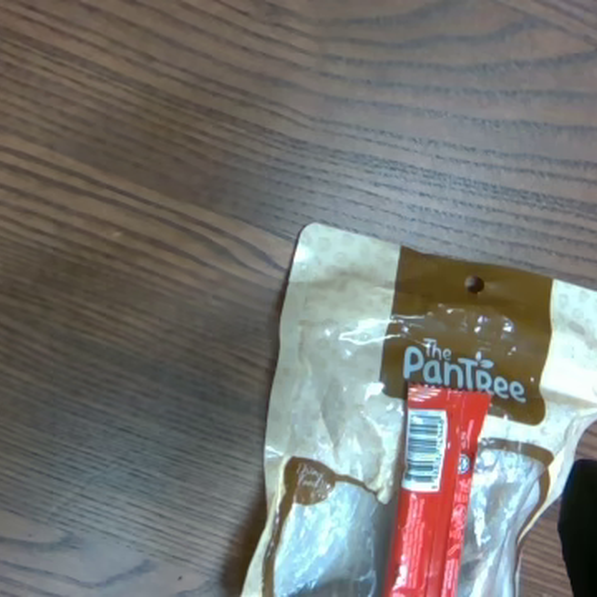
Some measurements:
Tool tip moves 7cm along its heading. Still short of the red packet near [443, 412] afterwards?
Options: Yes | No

Yes

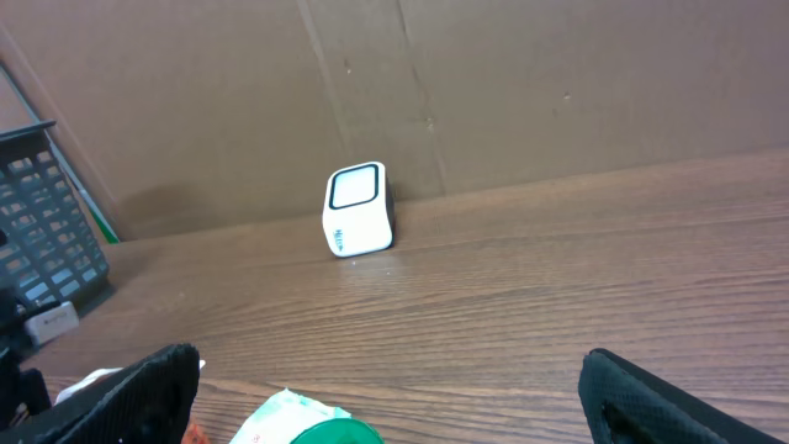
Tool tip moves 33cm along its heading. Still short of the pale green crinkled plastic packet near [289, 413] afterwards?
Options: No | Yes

No

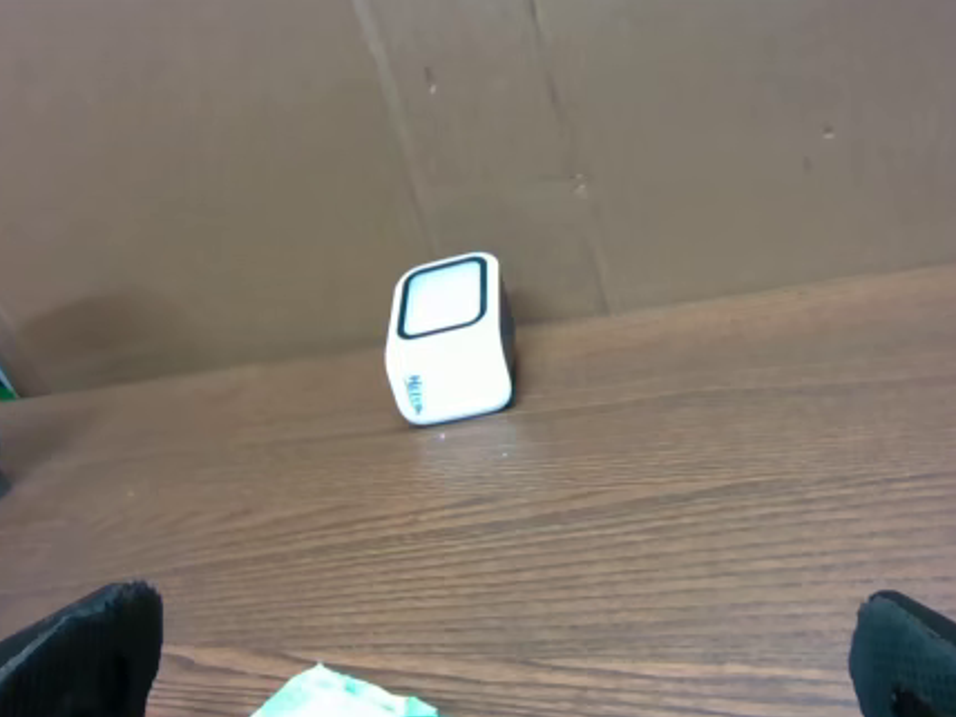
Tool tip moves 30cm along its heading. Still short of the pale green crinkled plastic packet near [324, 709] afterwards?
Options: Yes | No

No

